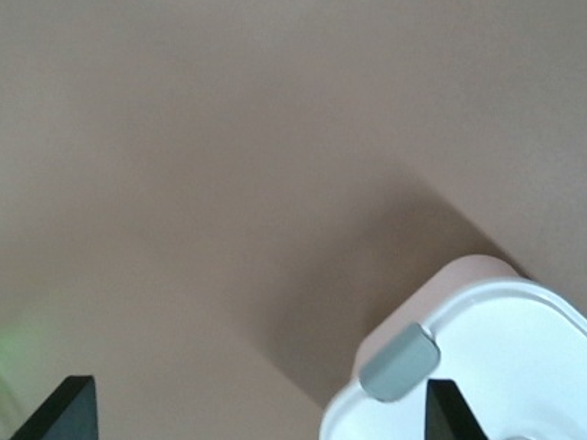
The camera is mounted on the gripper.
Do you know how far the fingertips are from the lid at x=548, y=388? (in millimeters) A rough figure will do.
About 327 millimetres

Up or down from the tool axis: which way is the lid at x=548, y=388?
Down

